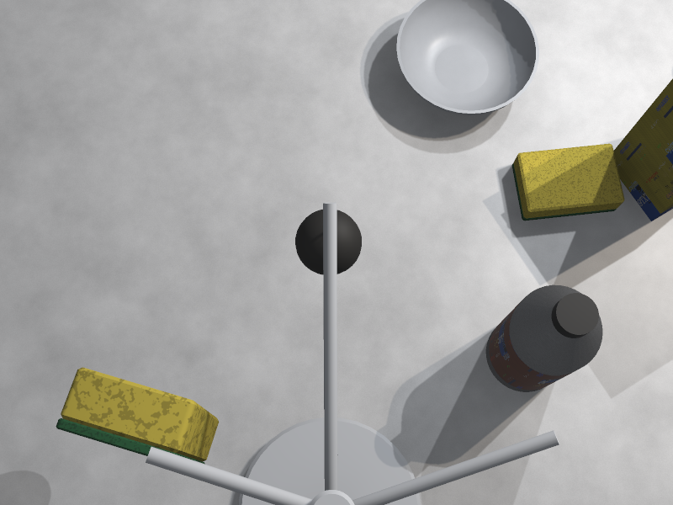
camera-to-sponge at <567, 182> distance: 0.769 m
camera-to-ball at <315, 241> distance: 0.485 m
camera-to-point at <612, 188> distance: 0.767 m
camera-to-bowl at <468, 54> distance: 0.831 m
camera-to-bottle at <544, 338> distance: 0.615 m
